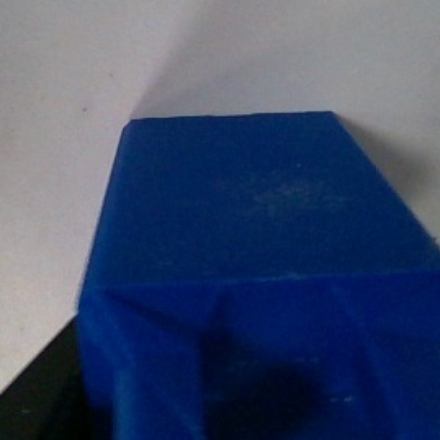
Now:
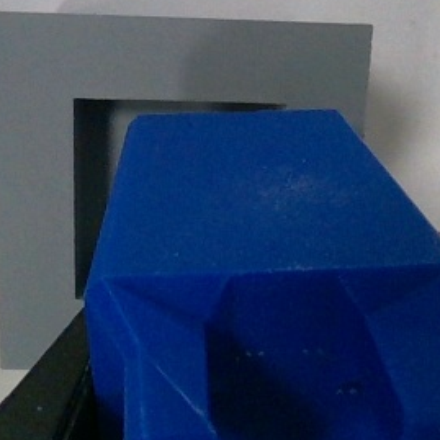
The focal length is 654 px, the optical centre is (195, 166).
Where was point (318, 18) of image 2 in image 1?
out of view
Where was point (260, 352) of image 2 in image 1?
moved
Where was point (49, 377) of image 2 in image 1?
on the gripper
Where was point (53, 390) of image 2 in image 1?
on the gripper
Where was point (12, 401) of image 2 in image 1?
on the gripper
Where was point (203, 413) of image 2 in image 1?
on the gripper
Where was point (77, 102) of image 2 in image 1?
out of view
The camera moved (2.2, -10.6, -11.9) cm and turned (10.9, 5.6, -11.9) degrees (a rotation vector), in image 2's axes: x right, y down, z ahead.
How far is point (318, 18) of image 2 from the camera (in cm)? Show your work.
In image 1: out of view, so can't triangulate
Depth by eye ≈ 22.9 cm
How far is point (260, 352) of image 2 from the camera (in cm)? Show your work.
In image 1: it moved, so can't triangulate
Depth by eye ≈ 7.3 cm
